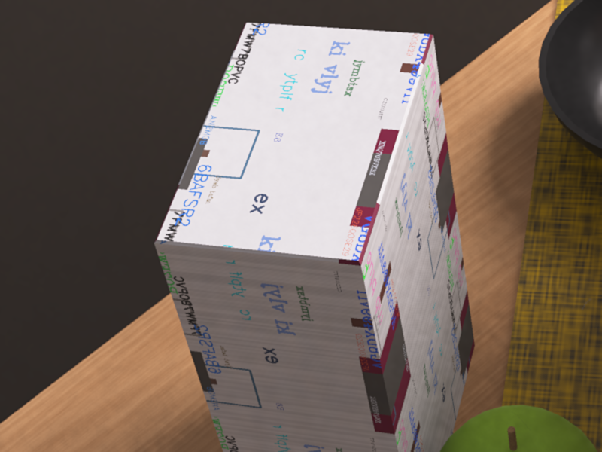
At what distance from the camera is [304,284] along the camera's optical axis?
0.506m

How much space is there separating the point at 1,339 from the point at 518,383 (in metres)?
0.435

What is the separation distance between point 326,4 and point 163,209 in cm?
15.7

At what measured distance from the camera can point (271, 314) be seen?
1.710ft

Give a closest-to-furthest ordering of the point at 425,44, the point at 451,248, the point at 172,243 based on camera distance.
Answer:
the point at 172,243, the point at 425,44, the point at 451,248

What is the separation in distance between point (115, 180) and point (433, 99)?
0.469m

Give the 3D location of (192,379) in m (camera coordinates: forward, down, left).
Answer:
(0.679, 0.059, 0.042)

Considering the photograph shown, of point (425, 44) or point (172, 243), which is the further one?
point (425, 44)

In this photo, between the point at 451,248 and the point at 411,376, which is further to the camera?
the point at 451,248

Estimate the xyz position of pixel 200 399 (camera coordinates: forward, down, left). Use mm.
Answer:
(672, 67, 39)

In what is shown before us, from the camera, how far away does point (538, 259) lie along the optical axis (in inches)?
27.16

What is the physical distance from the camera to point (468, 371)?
66.1cm

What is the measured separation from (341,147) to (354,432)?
0.315ft

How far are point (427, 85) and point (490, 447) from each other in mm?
120

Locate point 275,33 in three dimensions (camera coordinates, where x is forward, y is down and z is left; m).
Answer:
(0.561, -0.062, 0.008)

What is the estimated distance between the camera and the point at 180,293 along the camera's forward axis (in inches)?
20.68

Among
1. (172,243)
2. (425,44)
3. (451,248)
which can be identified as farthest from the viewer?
(451,248)

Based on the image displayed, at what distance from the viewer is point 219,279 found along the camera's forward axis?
51.5 centimetres

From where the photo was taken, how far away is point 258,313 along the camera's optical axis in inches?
20.57

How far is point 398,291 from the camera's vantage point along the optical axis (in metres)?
0.539

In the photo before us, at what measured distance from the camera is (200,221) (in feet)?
1.678

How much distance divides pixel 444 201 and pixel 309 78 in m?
0.075

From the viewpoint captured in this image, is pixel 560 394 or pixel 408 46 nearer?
pixel 408 46
